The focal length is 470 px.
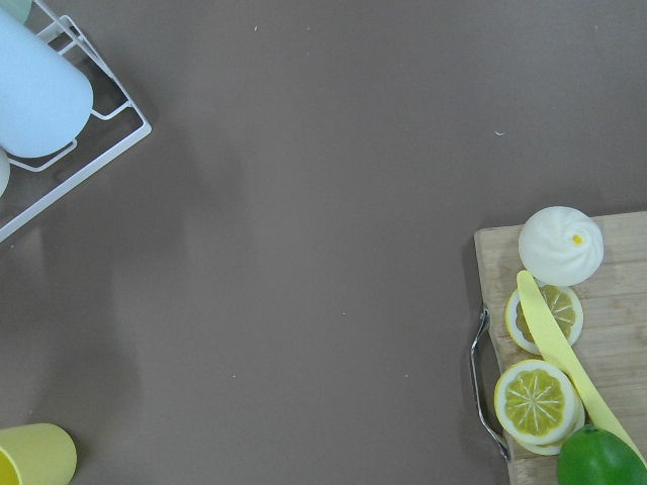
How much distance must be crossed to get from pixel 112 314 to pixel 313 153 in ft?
0.71

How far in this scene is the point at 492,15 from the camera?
0.41 m

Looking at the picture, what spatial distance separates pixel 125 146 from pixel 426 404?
1.086 feet

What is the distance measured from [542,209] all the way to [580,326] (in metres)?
0.09

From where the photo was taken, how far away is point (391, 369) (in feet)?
1.23

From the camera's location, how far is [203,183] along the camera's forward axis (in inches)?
15.89

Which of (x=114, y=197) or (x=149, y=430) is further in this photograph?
(x=114, y=197)

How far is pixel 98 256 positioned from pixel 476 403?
0.33 meters

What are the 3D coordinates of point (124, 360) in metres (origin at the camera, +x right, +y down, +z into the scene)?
(-0.163, 0.094, 0.384)

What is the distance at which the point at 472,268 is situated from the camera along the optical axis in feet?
1.26

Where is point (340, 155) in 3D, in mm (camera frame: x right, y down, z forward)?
(14, -77, 402)

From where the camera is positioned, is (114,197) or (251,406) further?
(114,197)

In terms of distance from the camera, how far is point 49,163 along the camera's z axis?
409 millimetres

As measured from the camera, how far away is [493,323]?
36.1 centimetres

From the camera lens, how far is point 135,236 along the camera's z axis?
0.40 meters

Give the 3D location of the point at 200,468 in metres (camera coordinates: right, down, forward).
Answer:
(-0.097, 0.176, 0.369)

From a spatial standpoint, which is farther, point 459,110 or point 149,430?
point 459,110

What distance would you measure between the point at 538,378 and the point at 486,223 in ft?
0.41

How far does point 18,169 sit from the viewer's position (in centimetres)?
41.2

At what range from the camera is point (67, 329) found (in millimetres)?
390

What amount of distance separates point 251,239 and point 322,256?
0.203 feet
